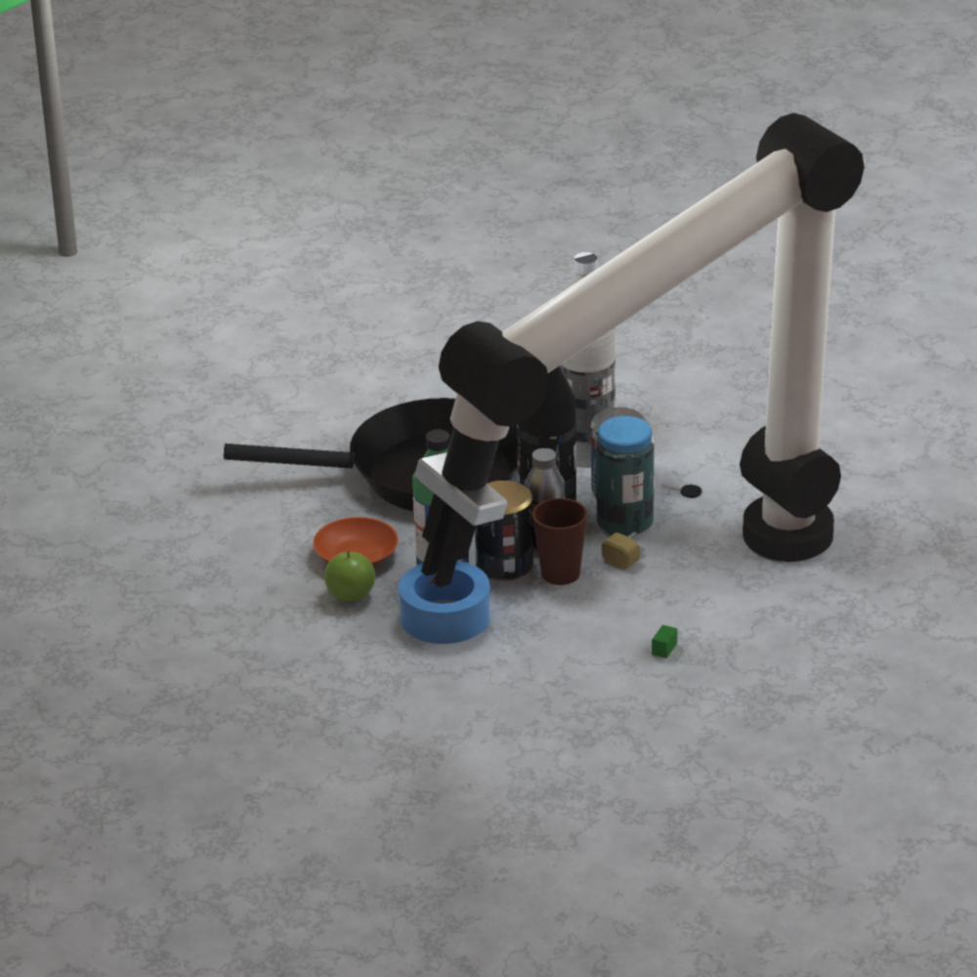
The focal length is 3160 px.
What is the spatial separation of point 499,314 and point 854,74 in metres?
0.954

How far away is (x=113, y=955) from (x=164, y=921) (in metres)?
0.075

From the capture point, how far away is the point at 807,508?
401.2cm

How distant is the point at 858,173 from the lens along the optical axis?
148.93 inches

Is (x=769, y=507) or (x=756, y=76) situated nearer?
(x=769, y=507)

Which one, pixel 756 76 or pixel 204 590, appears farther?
pixel 756 76

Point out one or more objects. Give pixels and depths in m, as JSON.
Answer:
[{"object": "key", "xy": [686, 489], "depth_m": 4.184}, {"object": "cup", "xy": [560, 538], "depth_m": 3.965}]

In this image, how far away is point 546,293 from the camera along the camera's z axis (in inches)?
182.29

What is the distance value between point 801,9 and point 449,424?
4.769 ft

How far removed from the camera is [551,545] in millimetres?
3975

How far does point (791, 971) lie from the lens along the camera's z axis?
3.406 meters

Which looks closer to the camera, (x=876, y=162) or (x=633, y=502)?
(x=633, y=502)

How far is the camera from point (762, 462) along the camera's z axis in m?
4.010

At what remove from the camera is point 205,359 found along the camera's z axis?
4.499 meters

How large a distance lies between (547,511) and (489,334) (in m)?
0.457

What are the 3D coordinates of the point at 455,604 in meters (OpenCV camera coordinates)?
(-0.040, 0.143, 3.904)

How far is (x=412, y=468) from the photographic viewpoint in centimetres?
424.2

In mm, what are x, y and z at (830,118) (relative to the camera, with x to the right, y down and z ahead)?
(550, -594, 5074)
